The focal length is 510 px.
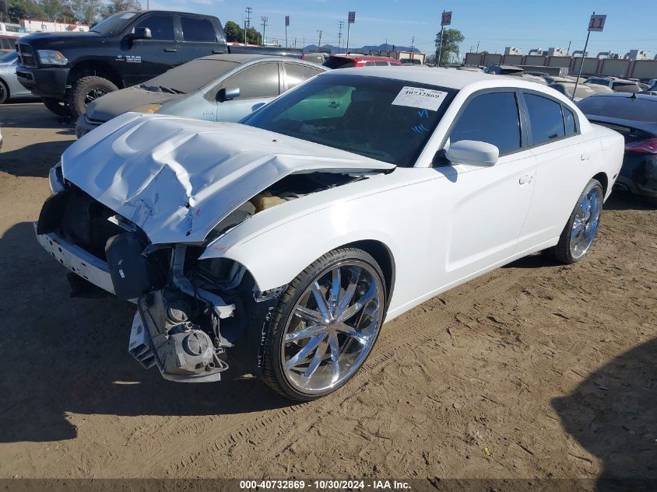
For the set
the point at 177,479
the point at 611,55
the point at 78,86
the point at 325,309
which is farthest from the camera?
the point at 611,55

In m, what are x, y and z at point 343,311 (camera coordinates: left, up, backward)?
(-0.08, -0.36, -2.83)

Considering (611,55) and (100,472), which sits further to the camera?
(611,55)

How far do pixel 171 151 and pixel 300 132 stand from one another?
1054mm

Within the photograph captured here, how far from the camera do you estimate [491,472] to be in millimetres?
2443

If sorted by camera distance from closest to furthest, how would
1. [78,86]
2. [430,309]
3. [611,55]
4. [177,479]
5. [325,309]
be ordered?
[177,479]
[325,309]
[430,309]
[78,86]
[611,55]

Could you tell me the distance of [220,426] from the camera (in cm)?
261

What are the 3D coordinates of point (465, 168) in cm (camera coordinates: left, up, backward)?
(-88, 50, -330)

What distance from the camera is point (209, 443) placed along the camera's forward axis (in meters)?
2.49

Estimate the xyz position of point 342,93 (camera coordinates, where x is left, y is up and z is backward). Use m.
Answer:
(-0.11, 1.15, -3.86)

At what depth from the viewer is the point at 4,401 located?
265 centimetres

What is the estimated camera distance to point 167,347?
2.30 m

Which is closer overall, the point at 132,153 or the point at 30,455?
the point at 30,455

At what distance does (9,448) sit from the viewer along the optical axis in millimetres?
2362

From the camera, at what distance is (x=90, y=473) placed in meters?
2.27

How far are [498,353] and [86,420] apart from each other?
2522 mm

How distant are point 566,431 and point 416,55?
5731 centimetres

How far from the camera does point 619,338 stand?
371 centimetres

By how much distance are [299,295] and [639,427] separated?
202 centimetres

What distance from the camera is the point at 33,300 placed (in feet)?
11.8

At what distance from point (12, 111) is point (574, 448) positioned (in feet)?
43.4

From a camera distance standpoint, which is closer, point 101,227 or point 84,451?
point 84,451

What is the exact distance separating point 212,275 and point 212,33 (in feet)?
30.1
